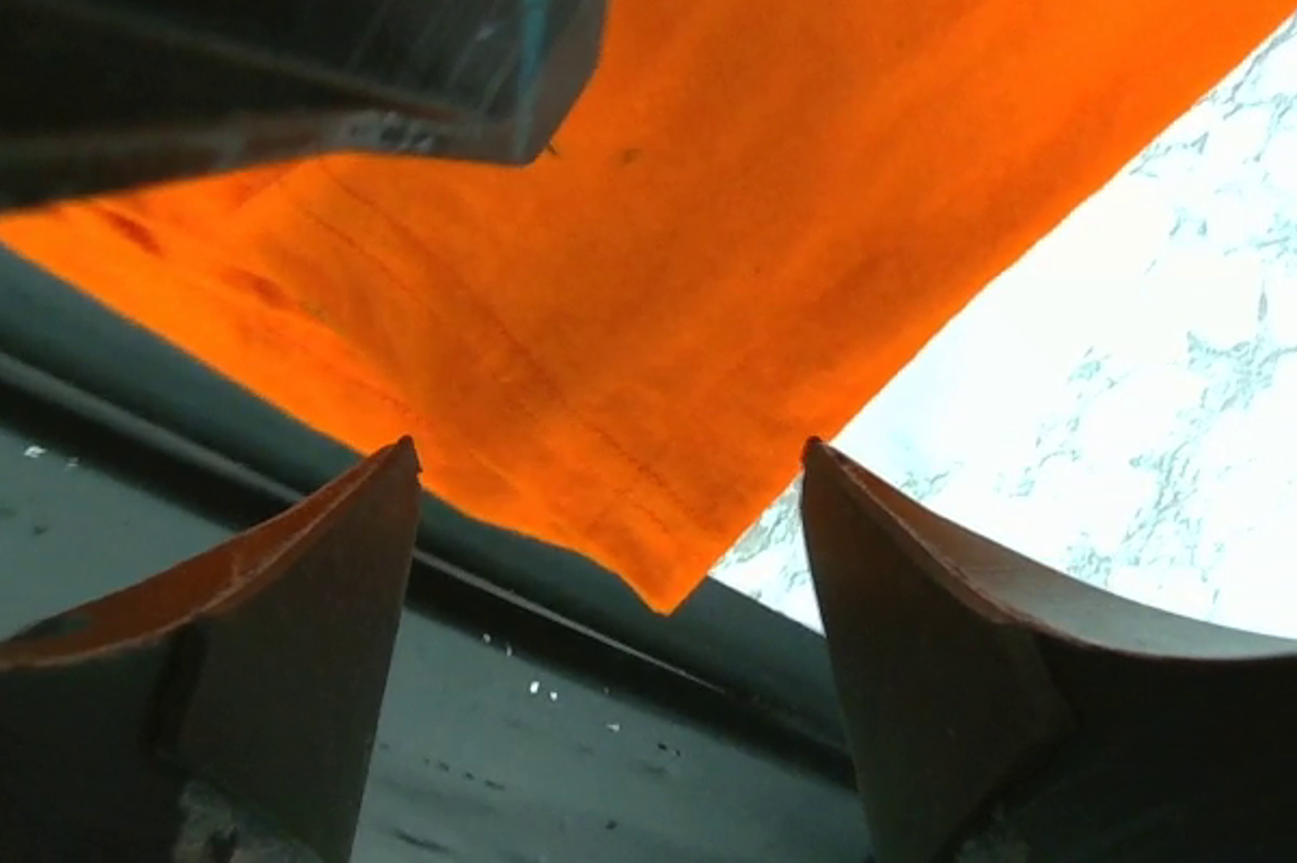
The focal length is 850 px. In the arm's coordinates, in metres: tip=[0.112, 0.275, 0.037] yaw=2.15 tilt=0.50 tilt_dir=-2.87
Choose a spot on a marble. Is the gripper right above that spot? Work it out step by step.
Marble: pixel (1108, 415)
Spot straight below the gripper: (593, 423)
Error right in the image ≈ 0.128 m
Error up in the image ≈ -0.018 m
Image right, in the arm's axes = (cos(yaw), sin(yaw)) = (cos(2.15), sin(2.15)) = (-0.547, 0.837)
Image up, in the arm's axes = (-sin(yaw), cos(yaw)) = (-0.837, -0.547)
Move = error right * image right + error up * image up = 0.128 * (-0.547, 0.837) + (-0.018) * (-0.837, -0.547) = (-0.055, 0.117) m
Goal = tip + move = (0.112, 0.275) + (-0.055, 0.117) = (0.057, 0.392) m
Length of the move = sqrt((-0.055)^2 + 0.117^2) = 0.129 m
Lined up (within 0.02 m)? 0.129 >= 0.02, so no
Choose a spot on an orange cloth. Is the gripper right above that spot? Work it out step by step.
Orange cloth: pixel (892, 42)
Spot straight below the gripper: (593, 423)
Error right in the image ≈ 0.054 m
Error up in the image ≈ 0.068 m
Image right, in the arm's axes = (cos(yaw), sin(yaw)) = (cos(2.15), sin(2.15)) = (-0.547, 0.837)
Image up, in the arm's axes = (-sin(yaw), cos(yaw)) = (-0.837, -0.547)
Move = error right * image right + error up * image up = 0.054 * (-0.547, 0.837) + 0.068 * (-0.837, -0.547) = (-0.086, 0.008) m
Goal = tip + move = (0.112, 0.275) + (-0.086, 0.008) = (0.026, 0.283) m
Length of the move = sqrt((-0.086)^2 + 0.008^2) = 0.086 m
Lined up (within 0.02 m)? 0.086 >= 0.02, so no
